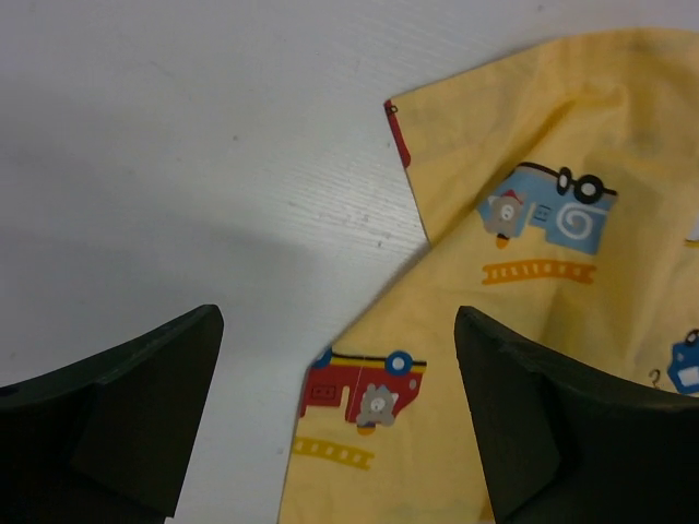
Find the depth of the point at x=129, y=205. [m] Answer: From the lens, the point at x=129, y=205 is about 0.215 metres away.
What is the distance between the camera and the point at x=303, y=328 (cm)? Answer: The point at x=303, y=328 sits 25.2 centimetres from the camera.
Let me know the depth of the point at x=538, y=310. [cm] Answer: The depth of the point at x=538, y=310 is 30.0 centimetres.
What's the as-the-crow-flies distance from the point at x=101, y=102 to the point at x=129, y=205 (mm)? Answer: The straight-line distance between the point at x=101, y=102 and the point at x=129, y=205 is 51 millimetres.
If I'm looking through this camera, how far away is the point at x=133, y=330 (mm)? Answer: From the viewpoint of this photo, the point at x=133, y=330 is 226 millimetres away.
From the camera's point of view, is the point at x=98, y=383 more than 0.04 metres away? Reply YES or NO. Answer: YES.
